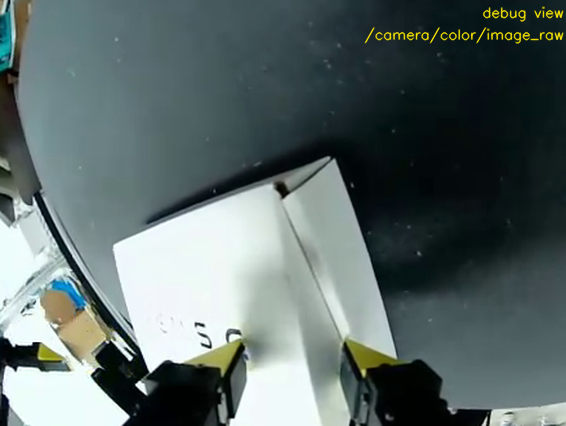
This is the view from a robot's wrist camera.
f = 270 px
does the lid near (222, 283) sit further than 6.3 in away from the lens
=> No.
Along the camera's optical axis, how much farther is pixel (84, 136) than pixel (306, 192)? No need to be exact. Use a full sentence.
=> Pixel (84, 136) is more remote from the camera than pixel (306, 192) by 5 in.
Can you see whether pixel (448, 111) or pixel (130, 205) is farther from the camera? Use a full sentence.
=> Of the pair pixel (448, 111) and pixel (130, 205), the one farther out is pixel (130, 205).
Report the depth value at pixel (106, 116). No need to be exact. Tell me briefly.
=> Pixel (106, 116) is at a depth of 7 in.
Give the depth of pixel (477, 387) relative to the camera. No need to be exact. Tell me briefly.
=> In camera coordinates, pixel (477, 387) has a depth of 5 in.
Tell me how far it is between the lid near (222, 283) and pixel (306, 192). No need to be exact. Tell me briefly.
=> The lid near (222, 283) and pixel (306, 192) are 2 in apart.
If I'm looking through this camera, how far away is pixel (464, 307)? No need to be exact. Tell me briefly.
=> The camera sees pixel (464, 307) at a depth of 4 in.
